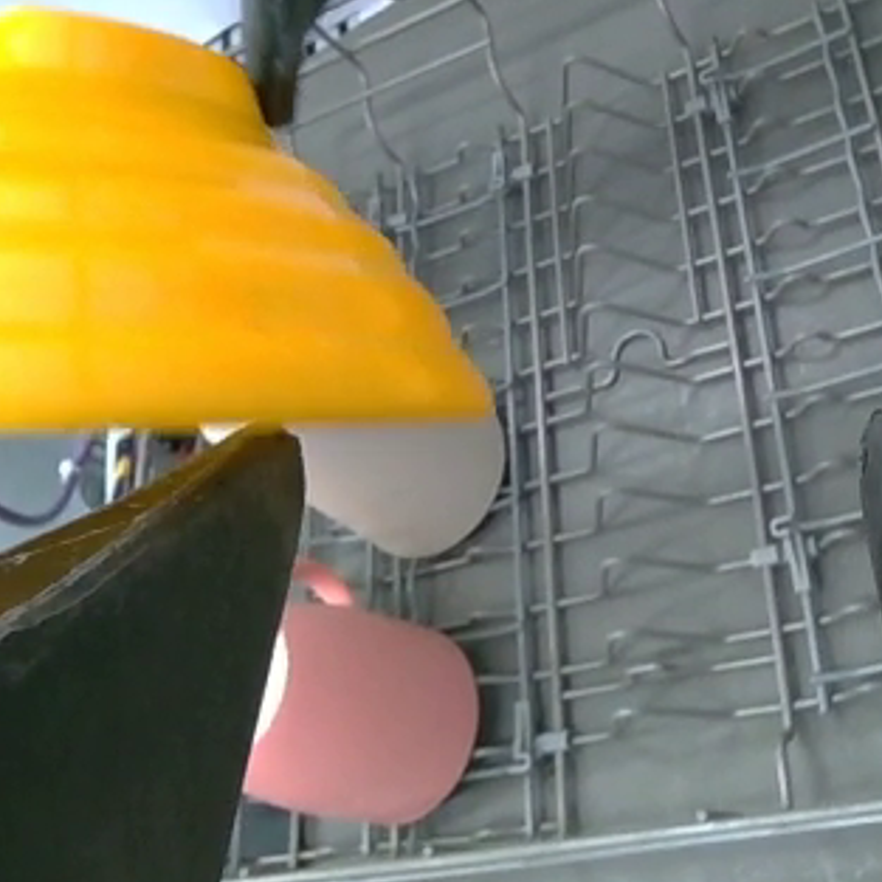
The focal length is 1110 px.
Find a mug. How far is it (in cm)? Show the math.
Position in the image: (367, 717)
Edge pixels: (344, 817), (394, 617)
Apparent size = √((394 - 344)² + (817 - 617)²) = 206 px
Physical size ≈ 7.8 cm
Distance = focal length × physical size / apparent size = 1110 × 7.8 / 206 = 42.0 cm
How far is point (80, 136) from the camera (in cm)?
12.9
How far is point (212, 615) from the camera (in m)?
0.11
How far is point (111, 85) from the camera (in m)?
0.14
